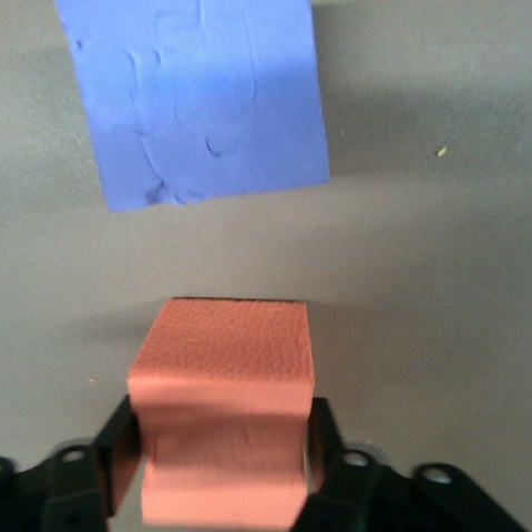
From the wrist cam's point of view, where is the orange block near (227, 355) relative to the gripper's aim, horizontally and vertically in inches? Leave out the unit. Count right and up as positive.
[0.1, 1.4]
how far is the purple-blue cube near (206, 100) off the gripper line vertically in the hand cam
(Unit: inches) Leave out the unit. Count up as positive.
4.3
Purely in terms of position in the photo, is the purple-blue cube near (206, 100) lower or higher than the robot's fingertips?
higher
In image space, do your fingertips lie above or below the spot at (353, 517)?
above
